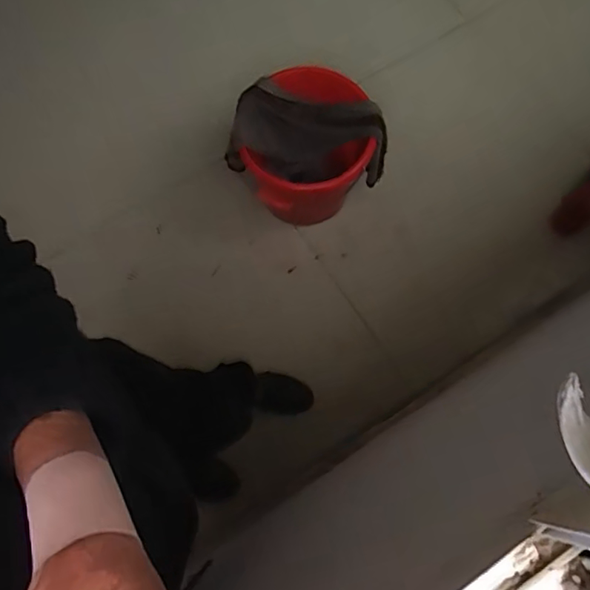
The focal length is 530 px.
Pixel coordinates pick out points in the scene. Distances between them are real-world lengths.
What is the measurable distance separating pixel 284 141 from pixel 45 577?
1066 millimetres

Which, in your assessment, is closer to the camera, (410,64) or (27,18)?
(27,18)

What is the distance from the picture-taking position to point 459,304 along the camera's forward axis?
1473 mm

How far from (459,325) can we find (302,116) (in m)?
0.712

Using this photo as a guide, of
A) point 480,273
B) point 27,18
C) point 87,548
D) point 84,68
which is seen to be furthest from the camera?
point 480,273

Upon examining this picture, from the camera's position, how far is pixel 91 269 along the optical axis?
4.498 ft

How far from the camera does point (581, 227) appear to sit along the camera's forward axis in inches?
56.72

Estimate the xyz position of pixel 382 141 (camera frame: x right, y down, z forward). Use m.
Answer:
(0.193, -0.338, 1.175)

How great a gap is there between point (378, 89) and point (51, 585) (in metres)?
1.665

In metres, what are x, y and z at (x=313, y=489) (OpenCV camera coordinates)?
(0.037, 0.382, 1.050)

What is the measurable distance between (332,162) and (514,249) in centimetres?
60.6

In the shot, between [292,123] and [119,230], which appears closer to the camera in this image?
[292,123]

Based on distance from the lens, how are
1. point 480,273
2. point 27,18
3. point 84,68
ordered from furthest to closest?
point 480,273, point 84,68, point 27,18

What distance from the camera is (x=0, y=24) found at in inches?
43.03

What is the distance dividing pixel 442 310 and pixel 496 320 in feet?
0.490

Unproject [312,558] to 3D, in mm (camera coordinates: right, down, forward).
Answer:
(29, 438, 889)

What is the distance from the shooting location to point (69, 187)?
52.76 inches

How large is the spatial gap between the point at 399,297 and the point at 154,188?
695 millimetres

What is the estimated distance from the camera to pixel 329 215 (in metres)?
1.370

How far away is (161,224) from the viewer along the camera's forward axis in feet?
4.315

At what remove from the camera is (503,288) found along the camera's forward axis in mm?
1466

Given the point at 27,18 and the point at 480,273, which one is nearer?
the point at 27,18

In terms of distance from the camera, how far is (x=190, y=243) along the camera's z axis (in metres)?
1.329
